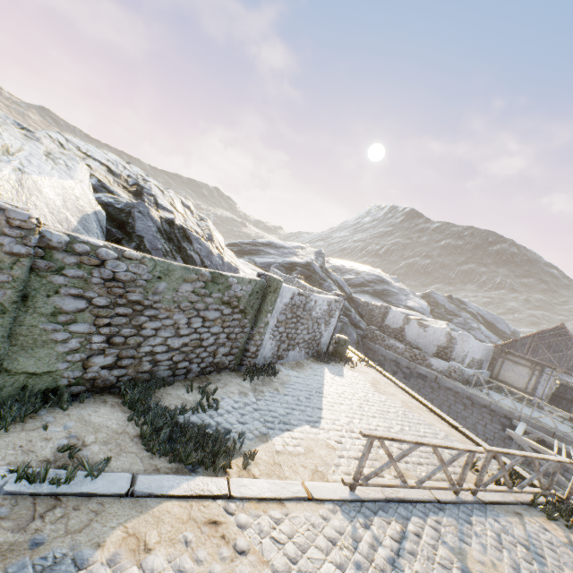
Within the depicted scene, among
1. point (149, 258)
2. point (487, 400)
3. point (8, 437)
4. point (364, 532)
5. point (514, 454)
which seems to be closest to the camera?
point (8, 437)

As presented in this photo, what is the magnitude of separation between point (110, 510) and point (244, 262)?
21117mm

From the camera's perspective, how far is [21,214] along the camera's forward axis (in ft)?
13.4

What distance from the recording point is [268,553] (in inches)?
150

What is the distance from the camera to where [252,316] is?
8945mm

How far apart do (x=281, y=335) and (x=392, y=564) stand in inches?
275

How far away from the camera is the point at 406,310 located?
31797mm

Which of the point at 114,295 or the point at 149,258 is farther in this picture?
the point at 149,258

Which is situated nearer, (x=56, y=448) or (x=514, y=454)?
(x=56, y=448)

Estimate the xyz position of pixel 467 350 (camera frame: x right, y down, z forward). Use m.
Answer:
(12.71, 4.49, 20.08)

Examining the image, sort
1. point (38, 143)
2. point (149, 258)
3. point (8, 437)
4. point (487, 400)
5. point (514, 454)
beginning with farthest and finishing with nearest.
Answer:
point (487, 400), point (38, 143), point (514, 454), point (149, 258), point (8, 437)

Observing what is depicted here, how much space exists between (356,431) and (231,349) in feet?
13.9

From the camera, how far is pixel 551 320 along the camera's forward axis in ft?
250

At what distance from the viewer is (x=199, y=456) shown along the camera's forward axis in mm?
4855

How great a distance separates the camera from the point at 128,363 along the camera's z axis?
20.1 ft

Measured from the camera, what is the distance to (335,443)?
695cm

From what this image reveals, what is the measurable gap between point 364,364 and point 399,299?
21.9m

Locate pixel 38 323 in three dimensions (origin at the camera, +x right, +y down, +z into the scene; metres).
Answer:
(-4.04, 0.61, 4.68)

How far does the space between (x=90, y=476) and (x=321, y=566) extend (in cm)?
339

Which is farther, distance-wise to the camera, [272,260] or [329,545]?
[272,260]

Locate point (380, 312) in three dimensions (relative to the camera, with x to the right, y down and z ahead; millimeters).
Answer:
(7822, 2208, 23953)

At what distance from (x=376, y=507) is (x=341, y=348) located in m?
9.11

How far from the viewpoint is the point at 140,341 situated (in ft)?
20.4
